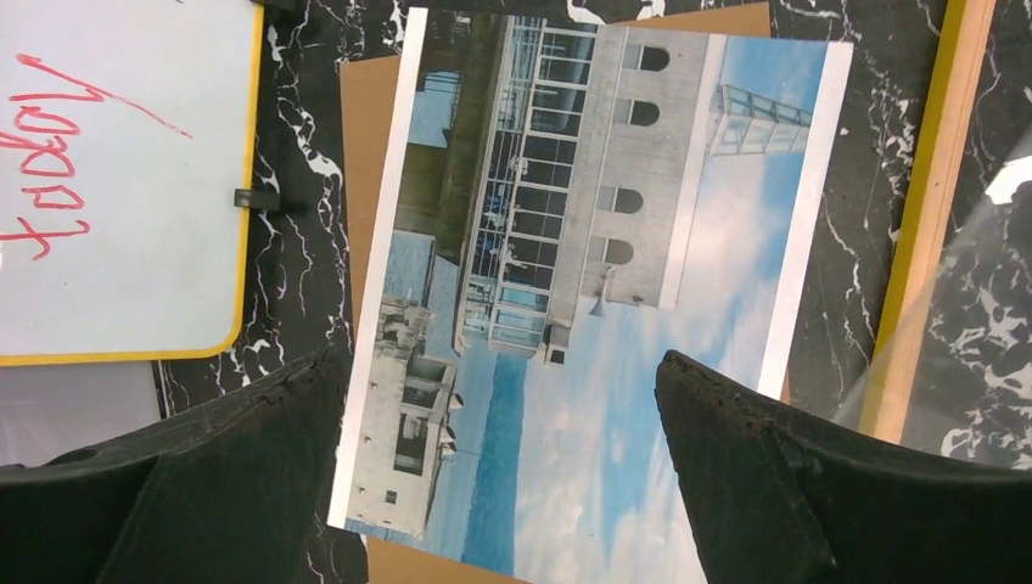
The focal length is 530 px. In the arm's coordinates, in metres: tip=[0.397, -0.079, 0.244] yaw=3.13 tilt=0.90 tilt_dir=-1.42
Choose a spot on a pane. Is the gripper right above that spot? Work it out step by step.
Pane: pixel (553, 97)
Spot straight below the gripper: (563, 325)
Error right in the image: about -0.008 m
Error up in the image: about 0.159 m
Image right, in the arm's axes = (cos(yaw), sin(yaw)) = (cos(3.13), sin(3.13)) = (-1.000, 0.012)
Image up, in the arm's axes = (-sin(yaw), cos(yaw)) = (-0.012, -1.000)
Move = error right * image right + error up * image up = -0.008 * (-1.000, 0.012) + 0.159 * (-0.012, -1.000) = (0.006, -0.159) m
New position = tip + move = (0.397, -0.079) + (0.006, -0.159) = (0.403, -0.238) m
Length of the move = sqrt(0.006^2 + (-0.159)^2) = 0.159 m
Lined up (within 0.02 m)? 0.159 >= 0.02, so no
